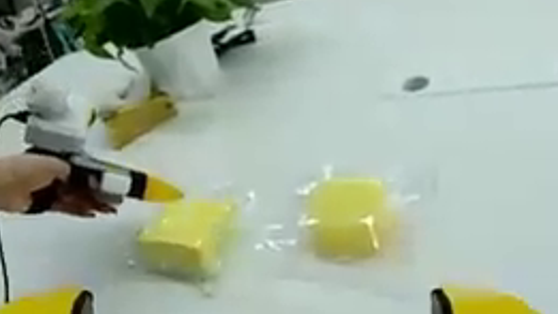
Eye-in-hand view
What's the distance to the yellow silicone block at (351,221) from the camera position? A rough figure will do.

Roughly 14 inches from the viewpoint.

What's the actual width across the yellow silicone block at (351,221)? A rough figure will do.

The yellow silicone block at (351,221): about 3 inches.

